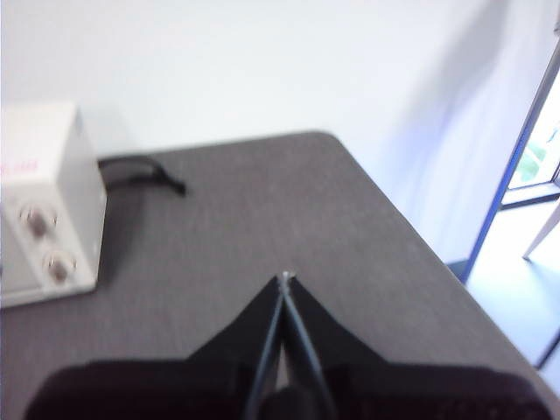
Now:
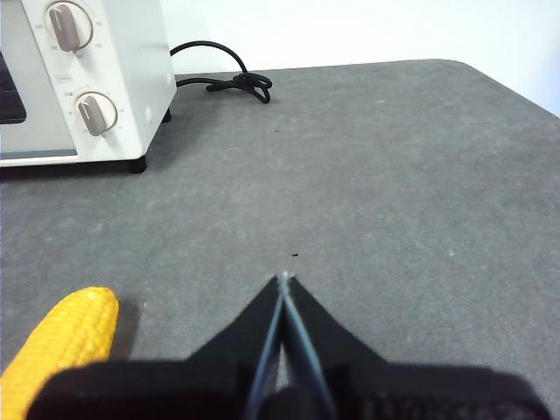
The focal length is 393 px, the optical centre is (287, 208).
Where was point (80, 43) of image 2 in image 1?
[48, 229]
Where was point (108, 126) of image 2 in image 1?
[68, 274]
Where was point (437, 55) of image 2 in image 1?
[315, 128]
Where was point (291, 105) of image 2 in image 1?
[203, 196]
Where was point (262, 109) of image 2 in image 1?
[180, 203]
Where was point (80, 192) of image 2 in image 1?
[48, 318]
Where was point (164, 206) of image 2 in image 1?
[119, 324]
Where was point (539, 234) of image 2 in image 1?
[365, 315]
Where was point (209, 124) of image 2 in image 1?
[138, 226]
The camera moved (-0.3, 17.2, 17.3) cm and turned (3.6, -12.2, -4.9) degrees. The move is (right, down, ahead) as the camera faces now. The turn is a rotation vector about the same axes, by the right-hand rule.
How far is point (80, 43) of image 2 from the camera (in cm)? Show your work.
Same point in image 1: (48, 229)
Lens distortion: small
With the camera's turn undone = (48, 229) rotated by (-3.6, 12.2, 4.9) degrees = (148, 235)
Parallax in y = 235 − 43 = 192 px
Pixels from centre = 235 − 208 = 27 px
Depth = (focal length × move down − pixels from centre × move ahead) ÷ parallax = (393 × 17.2 − 27 × 17.3) ÷ 192 = (6759.6 − 467.1) ÷ 192 = 6292.5 ÷ 192 = 32.8 cm
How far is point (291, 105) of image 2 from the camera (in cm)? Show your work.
Same point in image 1: (203, 196)
Lens distortion: small
With the camera's turn undone = (203, 196) rotated by (-3.6, 12.2, 4.9) degrees = (288, 217)
Parallax in y = 217 − 105 = 112 px
Pixels from centre = 217 − 208 = 9 px
Depth = (focal length × move down − pixels from centre × move ahead) ÷ parallax = (393 × 17.2 − 9 × 17.3) ÷ 112 = (6759.6 − 155.7) ÷ 112 = 6603.9 ÷ 112 = 59.0 cm
